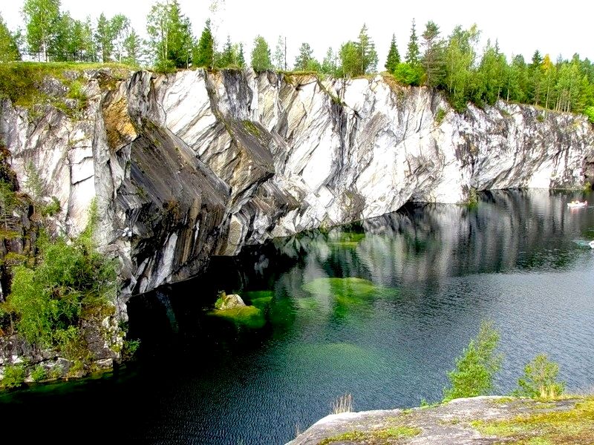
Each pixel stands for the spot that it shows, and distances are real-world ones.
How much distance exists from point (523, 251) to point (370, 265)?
792 inches

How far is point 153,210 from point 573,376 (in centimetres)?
3368

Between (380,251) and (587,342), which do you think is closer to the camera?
(587,342)

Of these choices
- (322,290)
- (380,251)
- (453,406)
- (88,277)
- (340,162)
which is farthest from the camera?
(340,162)

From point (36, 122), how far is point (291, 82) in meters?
38.9

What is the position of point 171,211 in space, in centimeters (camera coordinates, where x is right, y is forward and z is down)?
(-1135, 4581, -104)

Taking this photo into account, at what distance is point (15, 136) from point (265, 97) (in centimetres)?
3410

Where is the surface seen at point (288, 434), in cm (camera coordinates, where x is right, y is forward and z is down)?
(-43, 2570, 1083)

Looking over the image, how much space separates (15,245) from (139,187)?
1164cm

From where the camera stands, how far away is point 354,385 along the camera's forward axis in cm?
3070

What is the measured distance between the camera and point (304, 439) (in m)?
13.7

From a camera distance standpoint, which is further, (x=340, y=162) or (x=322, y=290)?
(x=340, y=162)

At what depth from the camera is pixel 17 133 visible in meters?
37.7

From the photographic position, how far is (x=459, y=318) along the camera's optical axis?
41656 mm

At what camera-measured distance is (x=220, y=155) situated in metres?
55.5

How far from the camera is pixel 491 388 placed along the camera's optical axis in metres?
27.8

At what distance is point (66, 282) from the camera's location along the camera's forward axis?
109 feet

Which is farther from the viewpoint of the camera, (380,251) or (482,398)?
(380,251)

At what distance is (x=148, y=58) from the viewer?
209ft

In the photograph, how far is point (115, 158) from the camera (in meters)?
40.4

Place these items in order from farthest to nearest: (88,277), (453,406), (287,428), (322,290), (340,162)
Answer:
(340,162)
(322,290)
(88,277)
(287,428)
(453,406)

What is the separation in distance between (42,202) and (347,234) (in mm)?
47786

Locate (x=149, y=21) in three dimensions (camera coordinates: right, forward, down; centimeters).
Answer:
(-1693, 5800, -2316)
